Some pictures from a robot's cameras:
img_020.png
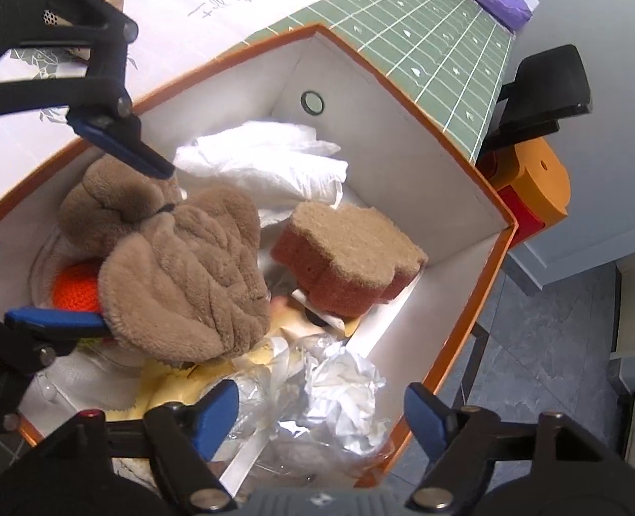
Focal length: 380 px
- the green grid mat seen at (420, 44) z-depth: 508 mm
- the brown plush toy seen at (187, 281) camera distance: 164 mm
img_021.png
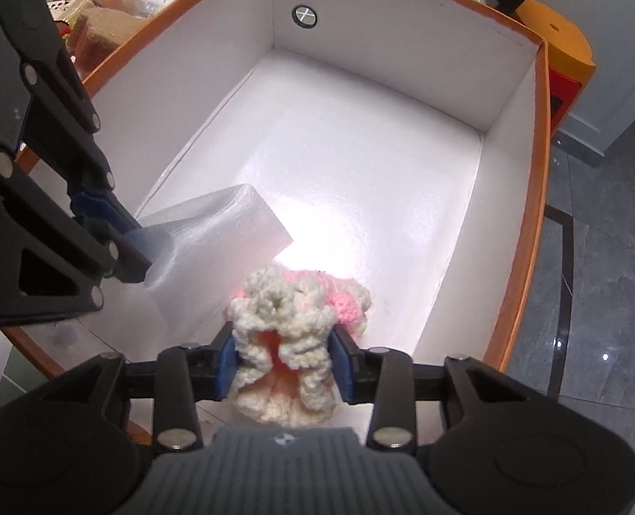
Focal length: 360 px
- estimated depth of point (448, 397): 81 mm
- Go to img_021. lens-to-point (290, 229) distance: 242 mm
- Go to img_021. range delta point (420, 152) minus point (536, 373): -690 mm
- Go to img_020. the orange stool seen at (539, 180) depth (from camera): 856 mm
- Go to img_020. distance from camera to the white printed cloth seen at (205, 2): 368 mm
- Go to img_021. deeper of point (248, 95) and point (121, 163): Point (248, 95)
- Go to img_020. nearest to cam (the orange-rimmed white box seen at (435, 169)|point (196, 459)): Point (196, 459)
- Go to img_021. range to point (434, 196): 258 mm
